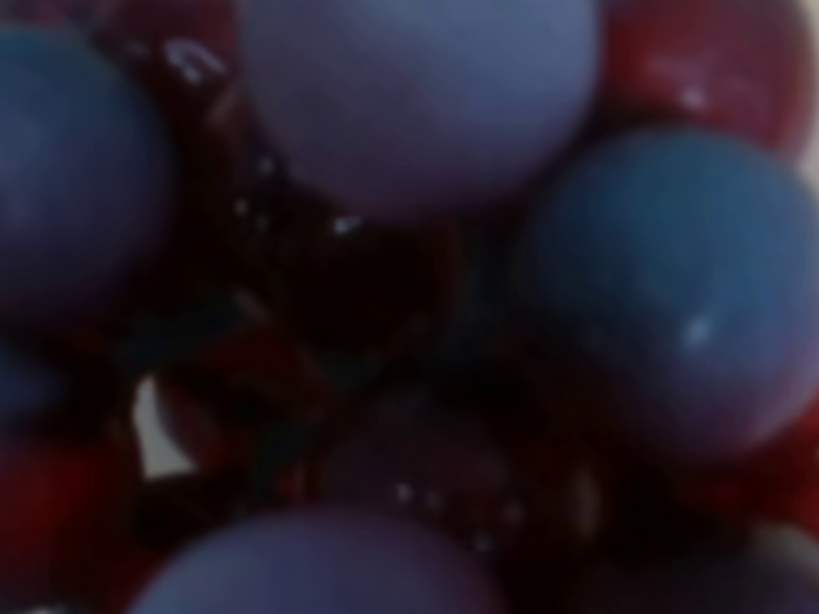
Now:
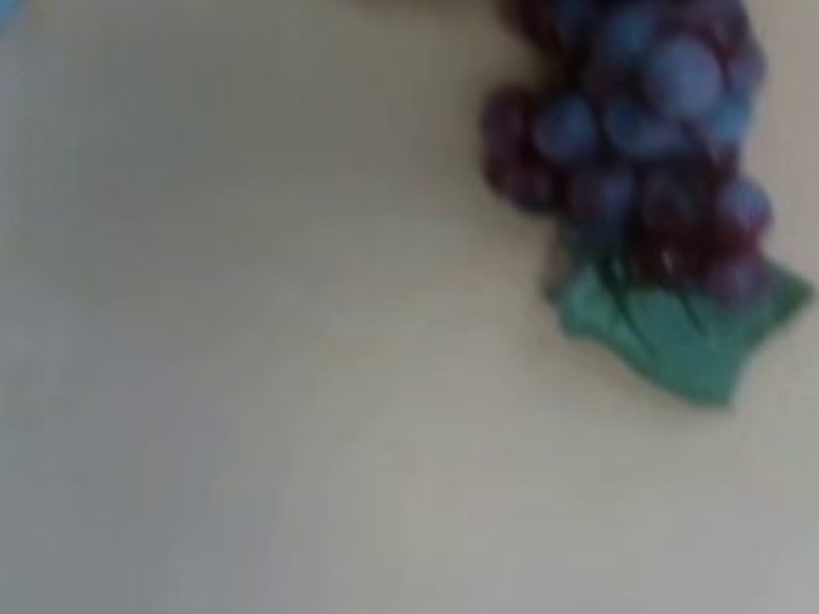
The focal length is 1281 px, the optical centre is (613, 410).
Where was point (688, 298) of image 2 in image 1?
out of view
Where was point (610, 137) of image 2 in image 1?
out of view
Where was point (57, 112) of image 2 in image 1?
out of view
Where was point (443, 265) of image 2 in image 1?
out of view
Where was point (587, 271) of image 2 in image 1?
out of view
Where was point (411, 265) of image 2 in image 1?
out of view
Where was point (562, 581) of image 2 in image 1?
out of view
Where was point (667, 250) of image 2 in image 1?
out of view
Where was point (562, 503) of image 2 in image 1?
out of view
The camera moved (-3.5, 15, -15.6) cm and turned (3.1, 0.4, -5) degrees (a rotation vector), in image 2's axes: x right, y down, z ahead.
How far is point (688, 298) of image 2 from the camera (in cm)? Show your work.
In image 1: out of view, so can't triangulate
Depth: about 36.8 cm
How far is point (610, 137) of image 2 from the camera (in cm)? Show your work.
In image 1: out of view, so can't triangulate
Depth: about 32.2 cm
